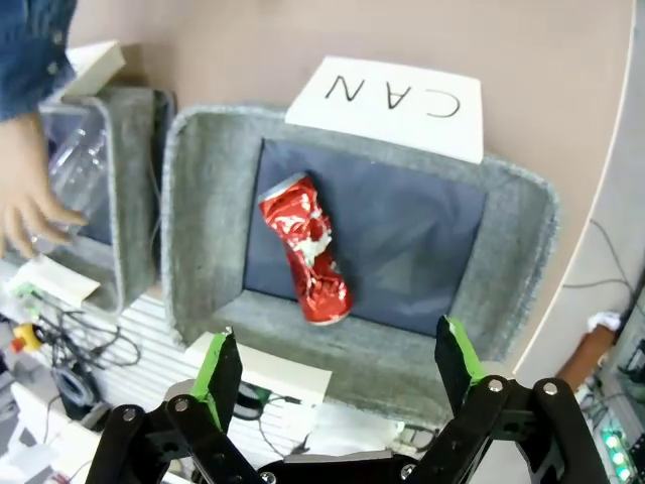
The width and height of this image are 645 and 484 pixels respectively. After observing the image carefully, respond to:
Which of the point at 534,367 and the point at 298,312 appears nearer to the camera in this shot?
the point at 298,312

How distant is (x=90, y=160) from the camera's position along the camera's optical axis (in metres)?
0.369

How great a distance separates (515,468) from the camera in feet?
4.946

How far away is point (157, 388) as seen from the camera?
72.0 centimetres

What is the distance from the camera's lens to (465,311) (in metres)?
0.336

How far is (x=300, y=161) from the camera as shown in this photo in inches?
12.94

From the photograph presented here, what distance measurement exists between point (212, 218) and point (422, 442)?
0.478 meters

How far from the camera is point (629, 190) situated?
0.978 meters

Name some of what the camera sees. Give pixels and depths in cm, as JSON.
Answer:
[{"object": "grey basket", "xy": [203, 202], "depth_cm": 32.3}, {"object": "crushed shiny red can", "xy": [304, 249], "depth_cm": 30.7}]

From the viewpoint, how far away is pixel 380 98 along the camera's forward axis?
238 mm

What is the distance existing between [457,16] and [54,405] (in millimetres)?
1169

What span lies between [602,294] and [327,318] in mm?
1366

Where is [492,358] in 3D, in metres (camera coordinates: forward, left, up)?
(0.267, -0.138, -0.089)

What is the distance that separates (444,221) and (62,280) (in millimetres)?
429

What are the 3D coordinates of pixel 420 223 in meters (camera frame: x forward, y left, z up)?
(0.329, -0.091, 0.023)

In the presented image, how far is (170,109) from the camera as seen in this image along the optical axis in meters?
0.330

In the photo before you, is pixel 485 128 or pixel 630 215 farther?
pixel 630 215
